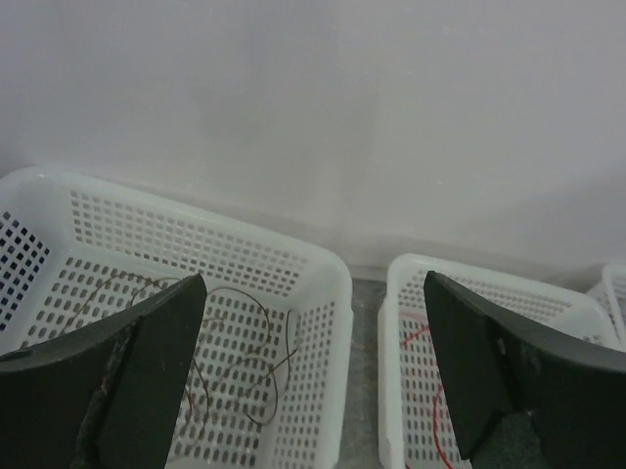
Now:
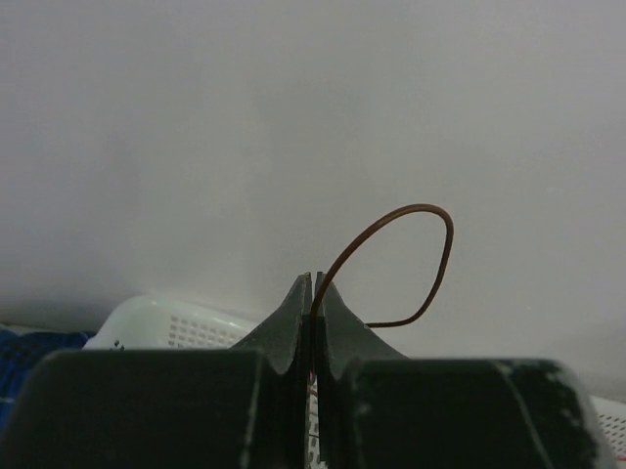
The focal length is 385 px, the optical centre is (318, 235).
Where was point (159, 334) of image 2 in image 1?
[62, 212]
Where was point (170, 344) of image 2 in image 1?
[76, 223]
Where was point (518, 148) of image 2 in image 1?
out of view
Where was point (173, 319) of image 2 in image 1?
[72, 193]
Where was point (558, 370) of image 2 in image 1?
on the gripper
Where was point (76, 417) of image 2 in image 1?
on the gripper
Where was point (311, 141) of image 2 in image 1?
out of view
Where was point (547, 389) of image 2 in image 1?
on the gripper
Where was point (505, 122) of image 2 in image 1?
out of view
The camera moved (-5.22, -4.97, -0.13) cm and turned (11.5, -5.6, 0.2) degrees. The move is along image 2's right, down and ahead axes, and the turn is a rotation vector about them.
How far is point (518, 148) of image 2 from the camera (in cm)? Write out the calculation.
Match in image 1: out of view, so can't triangulate
Estimated depth ≈ 24.1 cm
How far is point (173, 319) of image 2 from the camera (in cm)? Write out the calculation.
Match in image 1: (72, 193)
Lens distortion: small
Corrected for the turn = (72, 193) rotated by (-11.5, 5.6, -0.2) degrees = (122, 272)
Shift in x = 122 − 173 = -51 px
Pixels from centre = 122 − 318 = -196 px
Depth = (focal length × move right − pixels from centre × move ahead) ÷ shift = (385 × (-5.22) − (-196) × (-0.13)) ÷ (-51) = (-2009.7 − 25.48) ÷ (-51) = -2035.18 ÷ (-51) = 39.9 cm
